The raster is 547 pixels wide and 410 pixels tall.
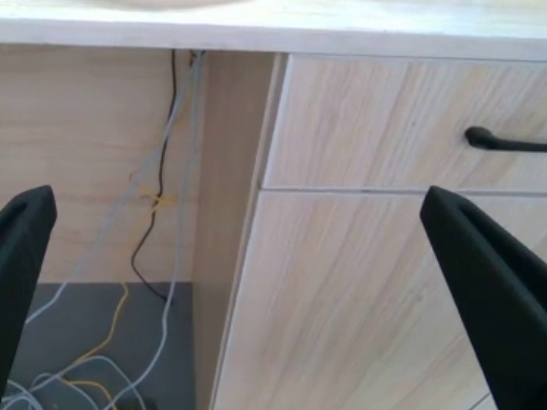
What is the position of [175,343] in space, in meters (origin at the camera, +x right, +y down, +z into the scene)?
(-0.251, 0.357, 1.220)

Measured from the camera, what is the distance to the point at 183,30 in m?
0.336

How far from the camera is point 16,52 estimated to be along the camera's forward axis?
0.819 meters

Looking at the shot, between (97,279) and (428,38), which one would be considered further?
(97,279)

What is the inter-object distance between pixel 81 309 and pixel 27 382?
0.734 feet

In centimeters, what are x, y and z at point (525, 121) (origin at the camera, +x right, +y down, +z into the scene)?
(19.9, -6.6, 41.9)

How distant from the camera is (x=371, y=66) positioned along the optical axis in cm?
37.3

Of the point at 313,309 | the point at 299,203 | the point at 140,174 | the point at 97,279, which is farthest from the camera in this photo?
the point at 97,279

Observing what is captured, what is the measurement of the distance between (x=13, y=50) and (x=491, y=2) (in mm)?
762

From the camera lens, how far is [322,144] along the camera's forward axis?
41.8 cm

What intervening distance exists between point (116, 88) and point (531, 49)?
28.57 inches

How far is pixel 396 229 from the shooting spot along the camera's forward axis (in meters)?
0.495

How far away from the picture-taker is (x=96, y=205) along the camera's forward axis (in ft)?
3.615

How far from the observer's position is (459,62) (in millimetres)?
375

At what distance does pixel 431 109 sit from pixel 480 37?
0.206 ft

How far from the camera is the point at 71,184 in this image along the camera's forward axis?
104.4 centimetres

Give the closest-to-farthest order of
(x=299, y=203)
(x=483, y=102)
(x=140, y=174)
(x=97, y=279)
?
1. (x=483, y=102)
2. (x=299, y=203)
3. (x=140, y=174)
4. (x=97, y=279)

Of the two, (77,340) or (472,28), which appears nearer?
(472,28)

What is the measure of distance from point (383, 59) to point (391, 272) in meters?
0.256

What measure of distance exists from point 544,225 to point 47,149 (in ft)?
2.901

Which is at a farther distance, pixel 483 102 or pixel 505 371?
pixel 483 102

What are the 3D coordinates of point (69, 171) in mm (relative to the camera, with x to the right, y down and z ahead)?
(-445, -74, 1021)

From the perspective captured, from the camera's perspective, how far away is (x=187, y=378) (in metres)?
1.167
